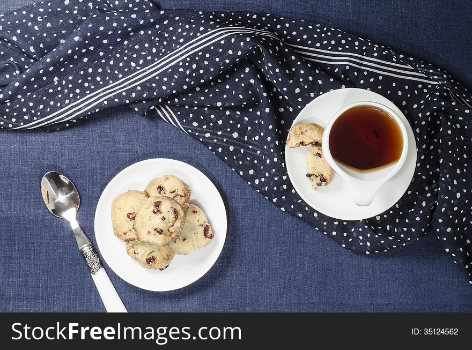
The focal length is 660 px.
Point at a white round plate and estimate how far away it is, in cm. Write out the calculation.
Location: (338, 186)
Opposite edges: (327, 93), (361, 218)
Size in the image = √((361 - 327)² + (218 - 93)²) = 130 px
True size ≈ 13.7 cm
Distance from the camera = focal length · true size / size in the image = 660 · 13.7 / 130 = 69.6 cm
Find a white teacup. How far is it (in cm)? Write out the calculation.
Location: (370, 177)
Opposite edges: (361, 206), (370, 102)
Size in the image = √((370 - 361)² + (206 - 102)²) = 104 px
True size ≈ 10.3 cm
Distance from the camera = focal length · true size / size in the image = 660 · 10.3 / 104 = 65.4 cm
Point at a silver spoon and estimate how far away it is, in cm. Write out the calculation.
Location: (67, 210)
Opposite edges: (48, 172), (118, 312)
Size in the image = √((118 - 48)² + (312 - 172)²) = 157 px
True size ≈ 17.5 cm
Distance from the camera = focal length · true size / size in the image = 660 · 17.5 / 157 = 73.6 cm
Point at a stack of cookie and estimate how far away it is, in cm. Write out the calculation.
Location: (160, 222)
Opposite edges: (111, 215), (211, 230)
Size in the image = √((211 - 111)² + (230 - 215)²) = 101 px
True size ≈ 10.9 cm
Distance from the camera = focal length · true size / size in the image = 660 · 10.9 / 101 = 71.2 cm
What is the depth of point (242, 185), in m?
0.759
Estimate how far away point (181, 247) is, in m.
0.723
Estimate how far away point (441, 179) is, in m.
0.726
